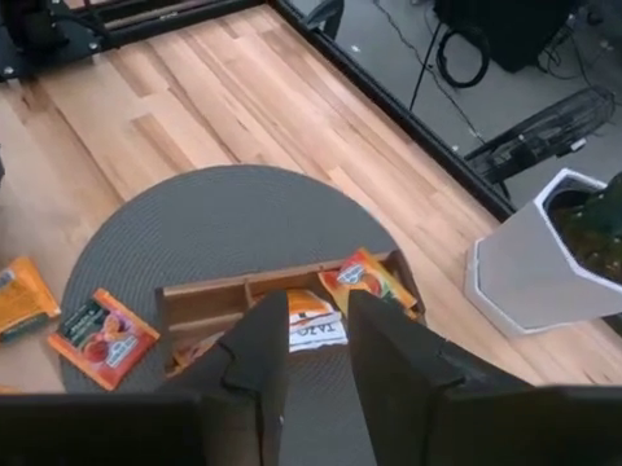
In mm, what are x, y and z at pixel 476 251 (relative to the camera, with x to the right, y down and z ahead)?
(195, 22, 510)

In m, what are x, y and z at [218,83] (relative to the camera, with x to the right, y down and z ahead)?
(-0.131, -0.211, 0.584)

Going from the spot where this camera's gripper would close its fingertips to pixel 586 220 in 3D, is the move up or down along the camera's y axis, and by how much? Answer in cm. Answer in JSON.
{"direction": "up", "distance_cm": 3.0}

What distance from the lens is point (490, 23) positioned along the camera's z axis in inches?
88.46

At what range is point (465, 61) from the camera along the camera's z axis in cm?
226.7

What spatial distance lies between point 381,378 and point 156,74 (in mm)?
586

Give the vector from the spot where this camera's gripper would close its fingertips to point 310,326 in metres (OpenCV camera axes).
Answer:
(-0.004, 0.061, 0.249)

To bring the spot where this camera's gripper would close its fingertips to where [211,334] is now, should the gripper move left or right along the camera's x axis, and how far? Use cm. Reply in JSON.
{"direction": "left", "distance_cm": 9.9}

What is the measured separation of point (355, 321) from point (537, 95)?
8.570ft

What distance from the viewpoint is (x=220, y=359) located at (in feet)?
0.22

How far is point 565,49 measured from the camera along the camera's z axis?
2578mm

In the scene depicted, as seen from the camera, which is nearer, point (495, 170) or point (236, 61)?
point (236, 61)

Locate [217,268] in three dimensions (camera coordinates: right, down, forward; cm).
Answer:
(-10.1, 3.8, 44.3)

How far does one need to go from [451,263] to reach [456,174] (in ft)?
0.47

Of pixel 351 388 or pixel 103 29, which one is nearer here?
pixel 351 388

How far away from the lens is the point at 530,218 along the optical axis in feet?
1.35

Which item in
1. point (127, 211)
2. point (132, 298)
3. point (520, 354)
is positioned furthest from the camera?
point (520, 354)

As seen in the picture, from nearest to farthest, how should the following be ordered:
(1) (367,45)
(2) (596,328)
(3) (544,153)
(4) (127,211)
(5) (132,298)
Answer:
(5) (132,298), (4) (127,211), (2) (596,328), (3) (544,153), (1) (367,45)

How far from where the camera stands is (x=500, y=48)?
229.8 cm

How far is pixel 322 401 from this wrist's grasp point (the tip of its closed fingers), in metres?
0.32

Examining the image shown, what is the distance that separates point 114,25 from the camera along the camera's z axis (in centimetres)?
57.6

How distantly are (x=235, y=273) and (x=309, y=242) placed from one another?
9.5 centimetres

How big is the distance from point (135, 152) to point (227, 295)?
229 millimetres

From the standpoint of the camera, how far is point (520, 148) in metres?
1.47

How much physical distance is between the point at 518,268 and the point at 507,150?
1237 millimetres

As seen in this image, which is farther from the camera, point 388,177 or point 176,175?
point 388,177

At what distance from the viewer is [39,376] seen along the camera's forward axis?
351 mm
